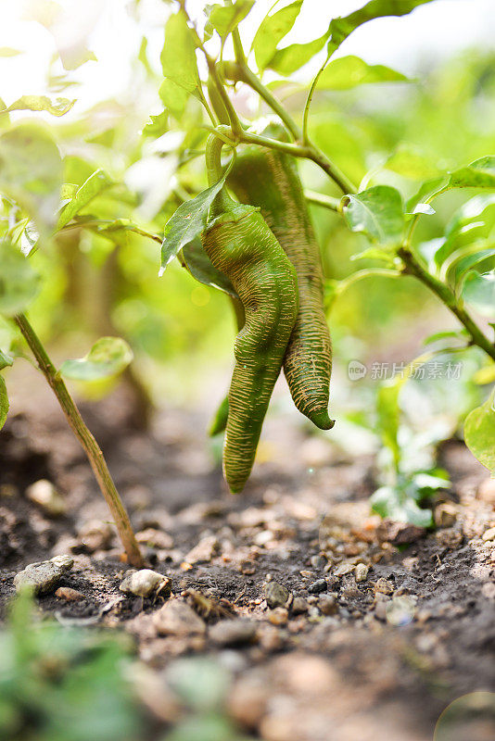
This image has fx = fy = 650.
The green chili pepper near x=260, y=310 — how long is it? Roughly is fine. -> ~12 centimeters
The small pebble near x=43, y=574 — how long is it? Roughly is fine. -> ~2 centimeters
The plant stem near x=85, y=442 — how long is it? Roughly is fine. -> ~11 centimeters
